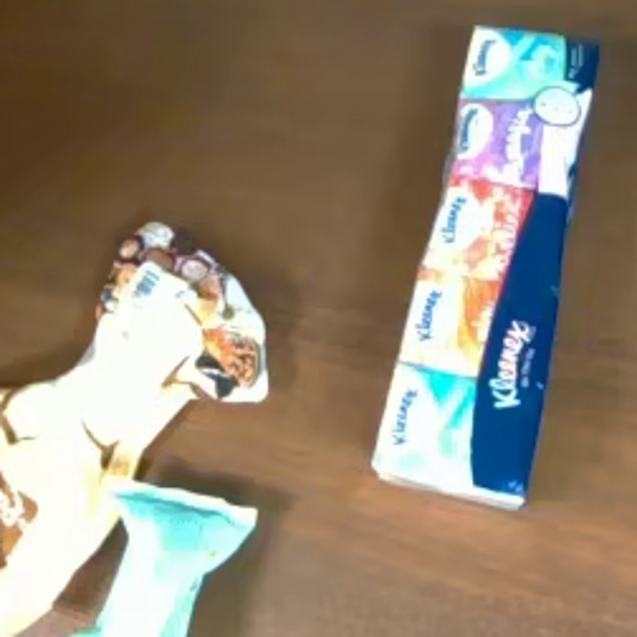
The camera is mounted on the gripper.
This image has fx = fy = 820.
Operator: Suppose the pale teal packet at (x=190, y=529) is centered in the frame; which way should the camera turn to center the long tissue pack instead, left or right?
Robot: right
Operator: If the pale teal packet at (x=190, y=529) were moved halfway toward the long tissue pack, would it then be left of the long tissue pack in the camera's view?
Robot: yes
